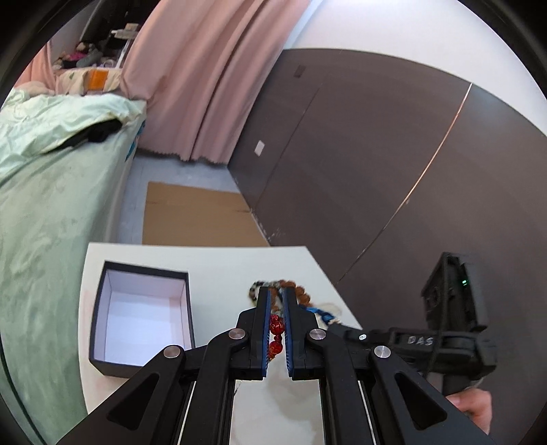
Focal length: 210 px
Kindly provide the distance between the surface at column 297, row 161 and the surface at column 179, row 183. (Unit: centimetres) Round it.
I get 79 cm.
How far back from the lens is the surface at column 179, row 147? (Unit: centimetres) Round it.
Around 138 cm.
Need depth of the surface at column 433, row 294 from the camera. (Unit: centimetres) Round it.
About 18 cm.
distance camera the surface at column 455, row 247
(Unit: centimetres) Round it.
It's roughly 46 cm from the lens.
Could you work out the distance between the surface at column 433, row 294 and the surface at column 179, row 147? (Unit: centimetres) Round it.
Close to 168 cm.
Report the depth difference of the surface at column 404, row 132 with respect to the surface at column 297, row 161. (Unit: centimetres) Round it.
Approximately -46 cm.
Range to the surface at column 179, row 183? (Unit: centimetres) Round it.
Estimated at 128 cm.
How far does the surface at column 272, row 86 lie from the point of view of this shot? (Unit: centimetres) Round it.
Approximately 126 cm.
